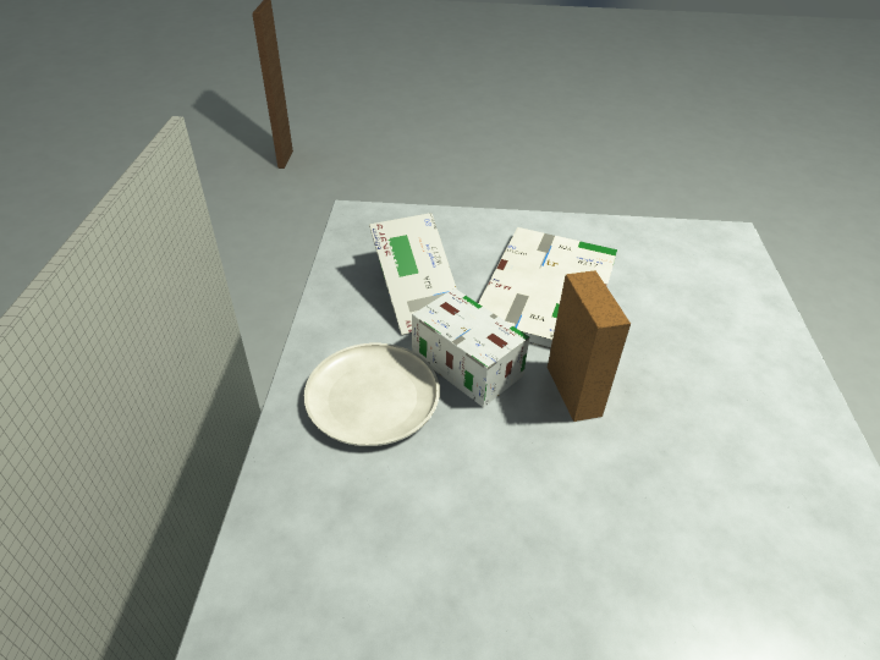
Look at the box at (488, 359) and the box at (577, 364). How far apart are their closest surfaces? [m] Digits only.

0.04

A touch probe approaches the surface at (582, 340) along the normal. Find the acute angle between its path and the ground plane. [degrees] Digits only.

0

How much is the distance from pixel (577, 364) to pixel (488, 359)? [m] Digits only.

0.11

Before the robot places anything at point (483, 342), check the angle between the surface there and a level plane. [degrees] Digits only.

0

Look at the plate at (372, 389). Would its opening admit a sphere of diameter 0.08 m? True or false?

true

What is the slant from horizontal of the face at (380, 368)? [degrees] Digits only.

3

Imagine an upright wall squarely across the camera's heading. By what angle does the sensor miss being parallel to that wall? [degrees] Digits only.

43

